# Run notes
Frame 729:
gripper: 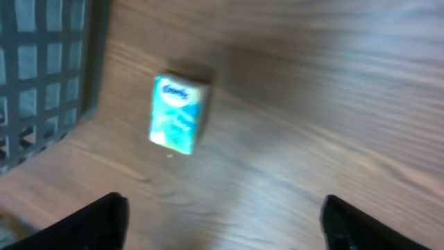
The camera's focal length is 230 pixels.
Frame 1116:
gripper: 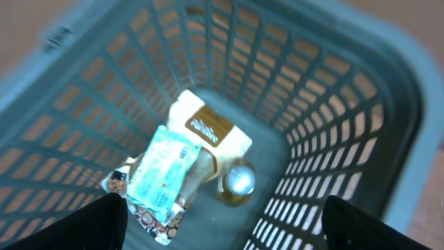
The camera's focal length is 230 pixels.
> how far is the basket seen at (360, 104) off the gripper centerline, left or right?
Best guess: 14.2 cm to the right.
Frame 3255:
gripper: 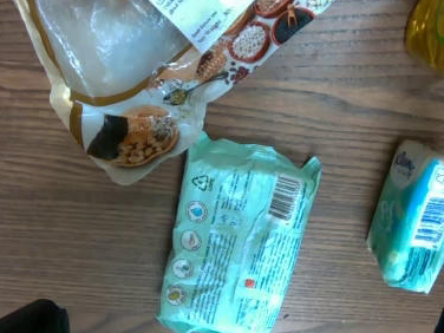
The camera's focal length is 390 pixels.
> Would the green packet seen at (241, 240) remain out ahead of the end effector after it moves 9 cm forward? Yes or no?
Yes.
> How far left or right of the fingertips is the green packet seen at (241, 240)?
0.4 cm to the left, more or less.
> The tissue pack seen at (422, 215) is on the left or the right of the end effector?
For the tissue pack seen at (422, 215), it's right.
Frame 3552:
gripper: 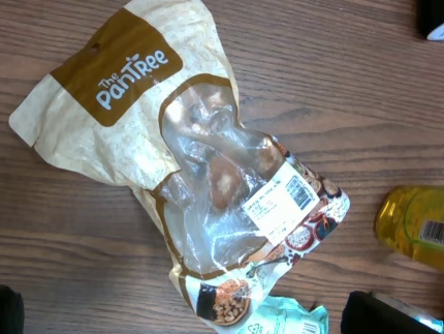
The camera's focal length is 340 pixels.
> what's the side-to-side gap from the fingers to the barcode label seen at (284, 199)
7.3 cm to the right to line up with the barcode label seen at (284, 199).
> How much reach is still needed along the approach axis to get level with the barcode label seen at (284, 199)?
Approximately 13.6 cm.
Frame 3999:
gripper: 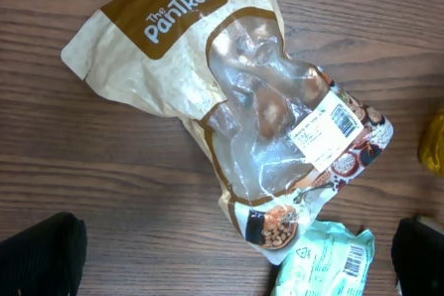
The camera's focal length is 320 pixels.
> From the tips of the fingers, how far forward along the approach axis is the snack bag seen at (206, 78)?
Looks like 12.6 cm.
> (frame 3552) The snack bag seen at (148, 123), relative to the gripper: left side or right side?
Should be left.
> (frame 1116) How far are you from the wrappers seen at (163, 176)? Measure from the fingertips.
26.4 cm from the fingertips.
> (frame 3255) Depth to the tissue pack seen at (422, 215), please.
19.5 cm or so.
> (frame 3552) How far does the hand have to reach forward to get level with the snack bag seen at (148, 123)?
13.1 cm.
